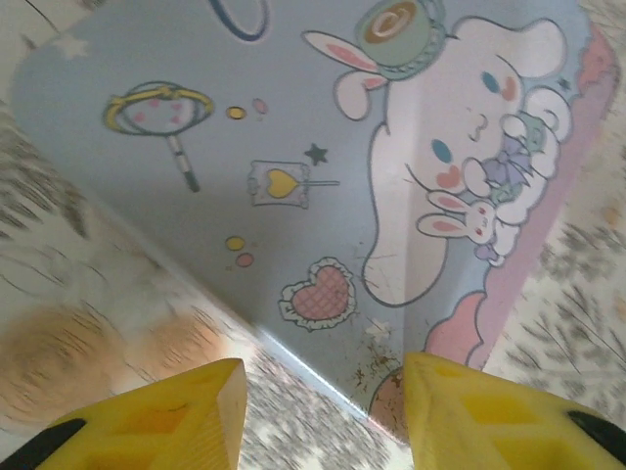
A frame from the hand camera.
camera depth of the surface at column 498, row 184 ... 120 millimetres
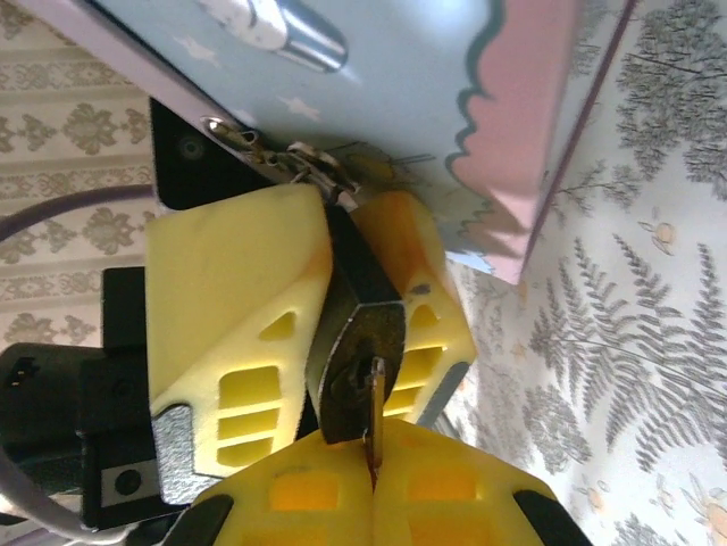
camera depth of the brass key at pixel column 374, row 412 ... 73 millimetres
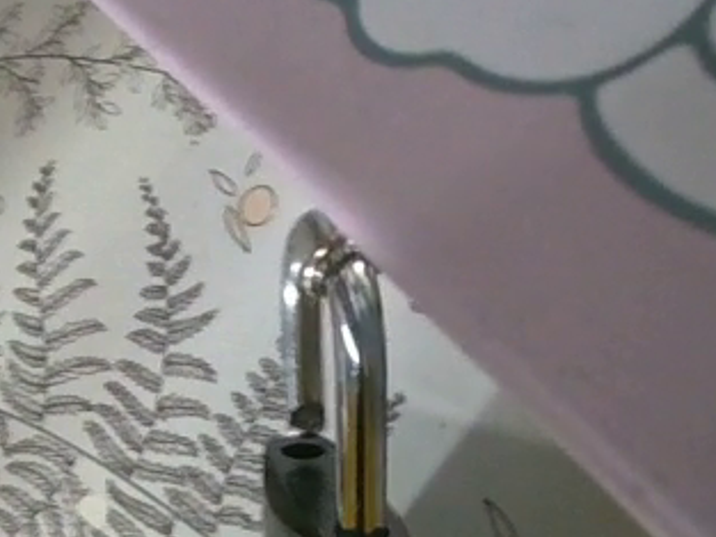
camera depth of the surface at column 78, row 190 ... 173 millimetres
